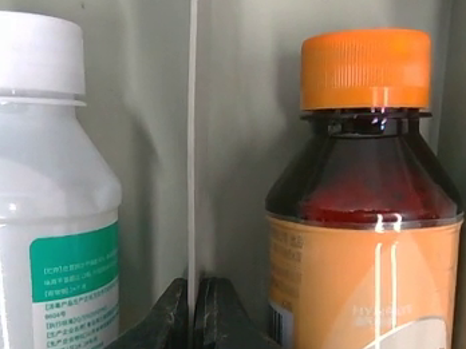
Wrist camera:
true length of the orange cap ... 0.027m
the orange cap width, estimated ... 0.015m
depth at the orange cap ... 0.109m
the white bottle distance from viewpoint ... 0.108m
